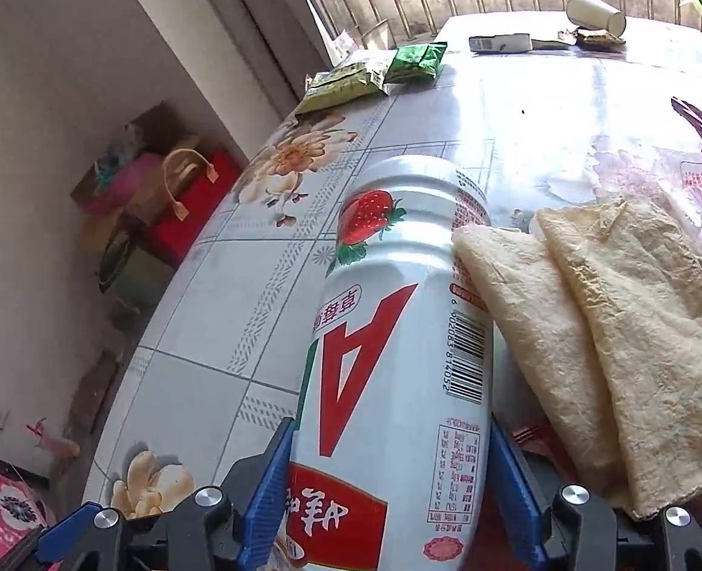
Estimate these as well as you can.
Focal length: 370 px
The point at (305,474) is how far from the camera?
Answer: About 9.0 cm.
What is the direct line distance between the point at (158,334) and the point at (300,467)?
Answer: About 21.4 cm.
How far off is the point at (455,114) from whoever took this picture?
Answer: About 27.6 cm.
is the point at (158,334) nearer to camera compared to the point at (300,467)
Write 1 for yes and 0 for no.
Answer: 0
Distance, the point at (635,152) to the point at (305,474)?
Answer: About 26.2 cm.
